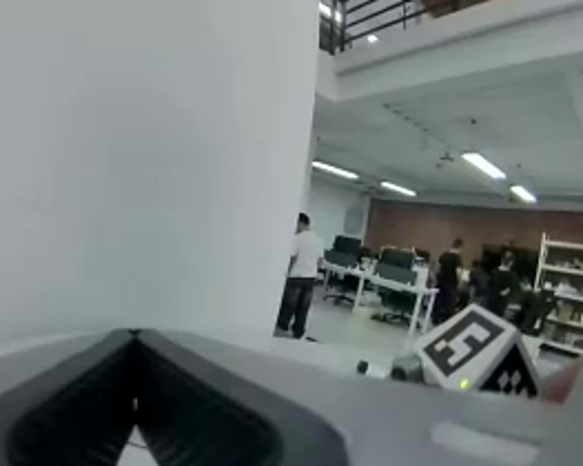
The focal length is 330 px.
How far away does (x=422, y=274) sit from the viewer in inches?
220.12

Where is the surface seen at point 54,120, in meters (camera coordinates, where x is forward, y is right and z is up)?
(0.559, -0.488, 0.236)

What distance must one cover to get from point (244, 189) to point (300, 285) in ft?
11.12

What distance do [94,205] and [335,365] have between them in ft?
2.42

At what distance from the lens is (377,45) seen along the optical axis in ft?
9.56

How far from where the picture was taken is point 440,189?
20.934ft

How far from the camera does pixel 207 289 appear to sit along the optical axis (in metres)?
0.90

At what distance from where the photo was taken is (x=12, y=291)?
55.5cm

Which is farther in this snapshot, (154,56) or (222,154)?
(222,154)

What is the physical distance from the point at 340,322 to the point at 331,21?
13.425 ft

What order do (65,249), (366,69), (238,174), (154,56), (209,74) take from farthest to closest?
(366,69) → (238,174) → (209,74) → (154,56) → (65,249)

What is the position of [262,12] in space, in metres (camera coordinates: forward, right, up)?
(0.903, -0.038, 0.651)

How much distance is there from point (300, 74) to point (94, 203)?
742 millimetres

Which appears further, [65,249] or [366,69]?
[366,69]

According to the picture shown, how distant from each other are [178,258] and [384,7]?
3.74 meters

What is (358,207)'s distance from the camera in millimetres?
6555

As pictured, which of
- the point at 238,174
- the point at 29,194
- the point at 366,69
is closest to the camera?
the point at 29,194

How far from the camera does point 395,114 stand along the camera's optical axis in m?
3.84

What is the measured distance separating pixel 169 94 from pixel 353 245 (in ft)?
18.68

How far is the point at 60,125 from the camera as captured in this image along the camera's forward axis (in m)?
0.57

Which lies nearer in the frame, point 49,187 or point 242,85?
point 49,187

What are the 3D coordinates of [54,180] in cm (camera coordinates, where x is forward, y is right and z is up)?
(58.2, -49.2, 10.1)

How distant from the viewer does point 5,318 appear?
552mm
